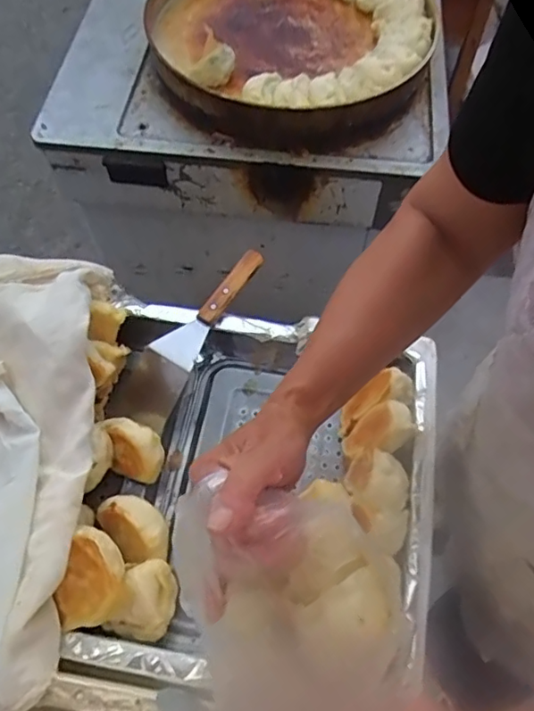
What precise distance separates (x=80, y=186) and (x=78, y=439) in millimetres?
628

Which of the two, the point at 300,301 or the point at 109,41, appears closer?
the point at 109,41

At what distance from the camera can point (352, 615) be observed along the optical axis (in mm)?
354

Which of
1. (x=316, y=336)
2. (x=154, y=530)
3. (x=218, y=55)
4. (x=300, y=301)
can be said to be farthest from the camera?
(x=300, y=301)

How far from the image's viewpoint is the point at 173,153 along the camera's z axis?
972 mm

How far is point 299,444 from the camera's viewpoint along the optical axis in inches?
15.29

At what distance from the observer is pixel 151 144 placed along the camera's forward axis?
3.168 feet

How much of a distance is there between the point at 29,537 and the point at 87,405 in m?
0.14

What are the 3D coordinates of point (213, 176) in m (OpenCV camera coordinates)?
(-0.093, -0.315, 0.998)

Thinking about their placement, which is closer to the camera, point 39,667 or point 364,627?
point 364,627

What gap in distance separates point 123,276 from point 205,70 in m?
0.56

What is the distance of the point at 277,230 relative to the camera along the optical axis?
118.7cm

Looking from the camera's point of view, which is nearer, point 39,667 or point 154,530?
point 39,667

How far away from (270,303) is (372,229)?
288 mm

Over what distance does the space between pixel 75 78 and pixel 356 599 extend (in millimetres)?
1012

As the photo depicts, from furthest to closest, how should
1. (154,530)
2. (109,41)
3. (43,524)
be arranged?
1. (109,41)
2. (154,530)
3. (43,524)

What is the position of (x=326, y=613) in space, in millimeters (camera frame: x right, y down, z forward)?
(37, 162, 364)

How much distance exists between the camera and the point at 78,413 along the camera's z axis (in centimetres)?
61.7

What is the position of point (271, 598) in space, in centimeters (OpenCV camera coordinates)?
(0.3, 16.1, 38.5)

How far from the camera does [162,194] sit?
106.5 centimetres

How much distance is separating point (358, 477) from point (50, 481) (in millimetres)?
326

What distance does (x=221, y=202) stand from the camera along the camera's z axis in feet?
3.45

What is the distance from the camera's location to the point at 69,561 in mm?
555
